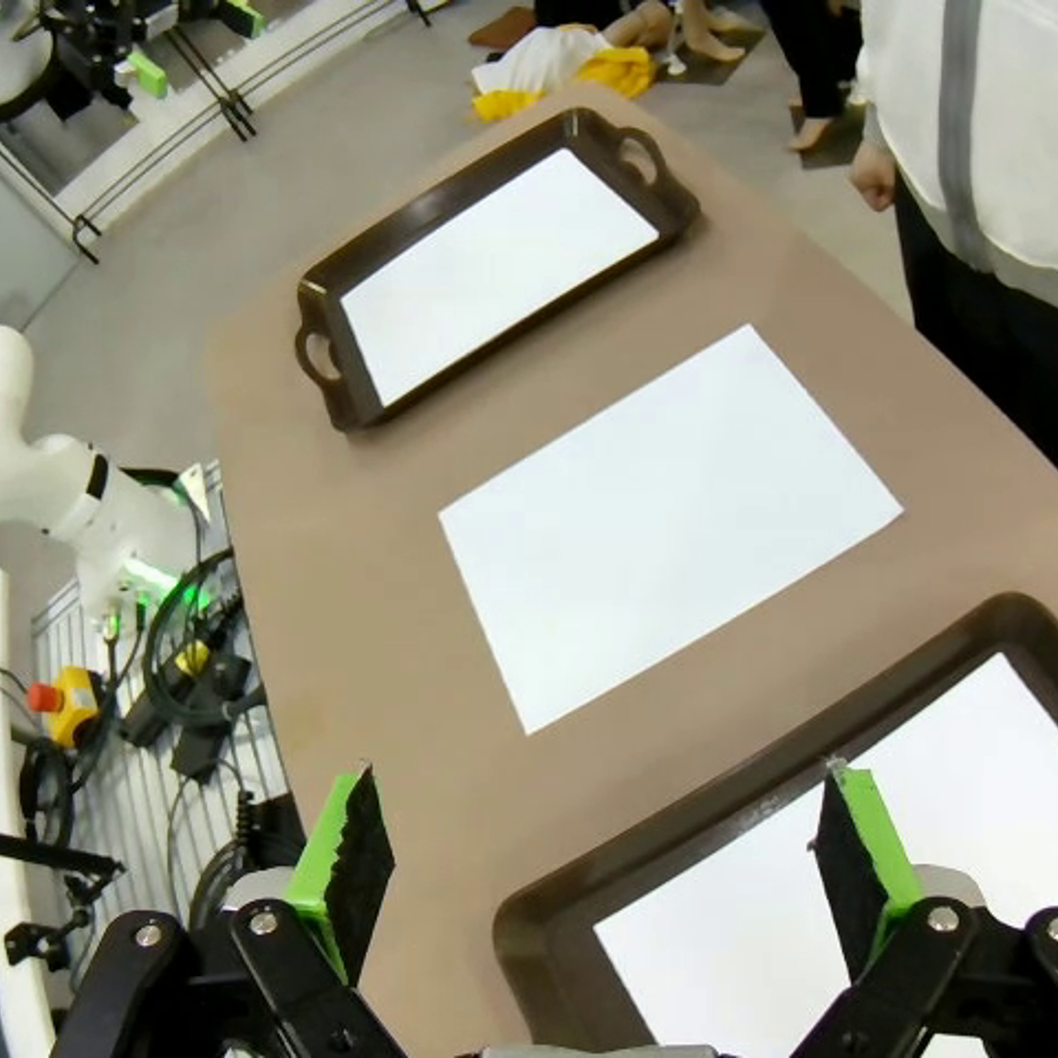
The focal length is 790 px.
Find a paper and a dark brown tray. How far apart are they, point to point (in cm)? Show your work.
Paper: pixel (691, 501), depth ≈ 56.6 cm
Dark brown tray: pixel (574, 997), depth ≈ 43.4 cm
Difference in the image plane ≈ 32.0 cm
Depth difference = 56.6 − 43.4 = 13.2 cm
Total distance = √(difference in the image plane² + depth difference²) = √(32.0² + 13.2²) = 34.6 cm
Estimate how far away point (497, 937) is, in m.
0.442
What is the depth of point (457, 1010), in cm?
45.8
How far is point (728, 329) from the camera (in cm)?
62.4
